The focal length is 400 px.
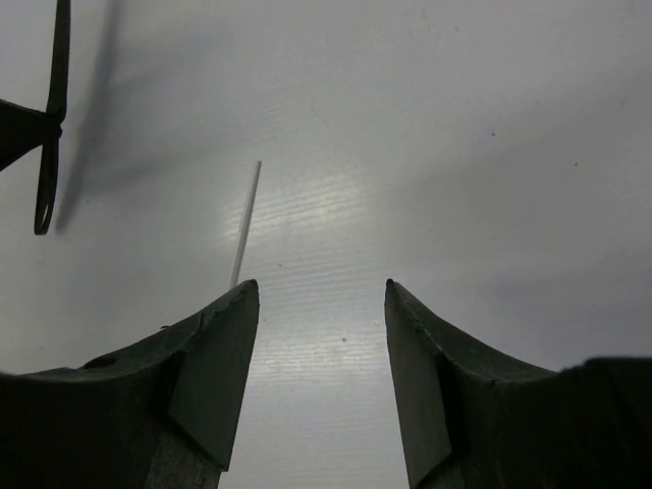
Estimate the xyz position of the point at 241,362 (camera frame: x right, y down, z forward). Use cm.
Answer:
(-2.9, 3.7, 12.4)

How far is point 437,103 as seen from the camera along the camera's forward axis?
249mm

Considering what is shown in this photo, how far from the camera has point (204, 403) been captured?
3.53 inches

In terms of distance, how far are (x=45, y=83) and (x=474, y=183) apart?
0.367 metres

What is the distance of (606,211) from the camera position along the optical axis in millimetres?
223

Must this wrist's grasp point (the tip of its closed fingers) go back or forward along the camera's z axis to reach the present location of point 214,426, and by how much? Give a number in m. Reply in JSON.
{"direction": "back", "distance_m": 0.053}

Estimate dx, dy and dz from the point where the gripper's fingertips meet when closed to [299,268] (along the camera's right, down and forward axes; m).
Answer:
(-0.019, 0.000, 0.130)

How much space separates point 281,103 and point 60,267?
0.798 feet

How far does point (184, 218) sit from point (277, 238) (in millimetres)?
79

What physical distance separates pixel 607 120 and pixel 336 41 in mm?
172

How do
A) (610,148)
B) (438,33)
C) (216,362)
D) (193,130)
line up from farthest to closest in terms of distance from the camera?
(193,130) > (438,33) > (610,148) > (216,362)

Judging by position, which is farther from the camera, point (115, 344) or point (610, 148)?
point (115, 344)

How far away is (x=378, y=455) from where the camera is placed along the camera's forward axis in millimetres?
266

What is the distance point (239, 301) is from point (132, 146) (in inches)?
10.10

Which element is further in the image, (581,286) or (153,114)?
(153,114)

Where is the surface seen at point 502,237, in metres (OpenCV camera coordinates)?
(0.101, -0.003, 0.240)

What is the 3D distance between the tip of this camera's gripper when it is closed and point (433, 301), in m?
0.126

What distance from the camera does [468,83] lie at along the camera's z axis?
0.799ft

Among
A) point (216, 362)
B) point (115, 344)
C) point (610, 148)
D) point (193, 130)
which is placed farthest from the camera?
point (115, 344)

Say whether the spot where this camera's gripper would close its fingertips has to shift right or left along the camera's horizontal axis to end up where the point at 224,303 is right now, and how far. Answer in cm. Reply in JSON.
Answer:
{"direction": "left", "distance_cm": 2.7}

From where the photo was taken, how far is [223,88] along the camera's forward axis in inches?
11.56

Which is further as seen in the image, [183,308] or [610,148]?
[183,308]

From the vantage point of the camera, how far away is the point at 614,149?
221mm

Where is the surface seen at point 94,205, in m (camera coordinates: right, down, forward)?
(-0.201, -0.031, 0.332)

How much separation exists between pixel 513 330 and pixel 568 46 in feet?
0.551

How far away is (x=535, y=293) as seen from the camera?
0.773 feet

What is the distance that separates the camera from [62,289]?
13.58 inches
